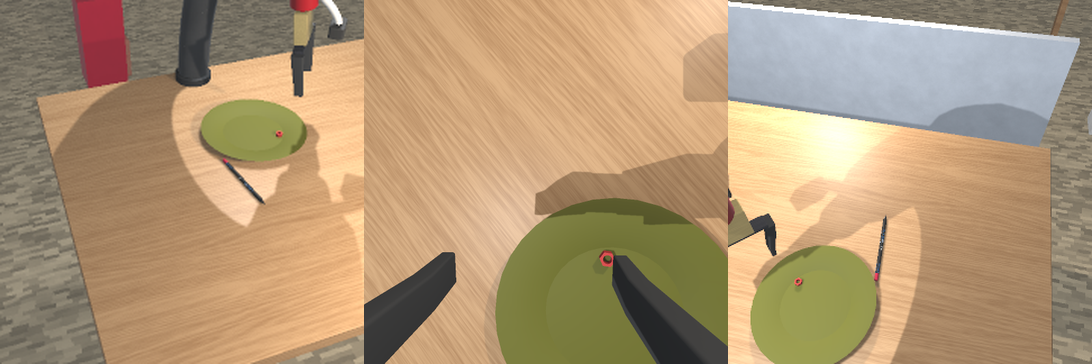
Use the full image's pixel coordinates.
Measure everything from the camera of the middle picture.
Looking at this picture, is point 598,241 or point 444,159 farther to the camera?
point 444,159

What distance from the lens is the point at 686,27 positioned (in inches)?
8.62

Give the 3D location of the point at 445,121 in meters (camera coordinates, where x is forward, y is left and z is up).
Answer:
(0.248, 0.108, 0.065)

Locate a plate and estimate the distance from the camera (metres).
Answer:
(577, 291), 0.228 metres

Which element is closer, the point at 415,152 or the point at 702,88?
the point at 702,88

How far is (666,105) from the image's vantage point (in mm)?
221

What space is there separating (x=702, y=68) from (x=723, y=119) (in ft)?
0.169

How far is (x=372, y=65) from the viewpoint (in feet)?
0.848

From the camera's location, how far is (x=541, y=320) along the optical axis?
23.1 cm

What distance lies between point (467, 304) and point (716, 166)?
0.285 metres

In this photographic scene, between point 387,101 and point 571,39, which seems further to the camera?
point 387,101

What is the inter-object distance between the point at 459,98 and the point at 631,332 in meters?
0.293

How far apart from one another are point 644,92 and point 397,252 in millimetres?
309

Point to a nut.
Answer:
[606, 262]

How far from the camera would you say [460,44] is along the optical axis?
9.68 inches

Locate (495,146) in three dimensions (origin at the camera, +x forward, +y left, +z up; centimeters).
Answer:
(24.2, 5.3, 3.7)

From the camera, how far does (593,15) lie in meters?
0.229

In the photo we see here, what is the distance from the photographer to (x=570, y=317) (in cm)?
22.9

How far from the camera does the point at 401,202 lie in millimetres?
255
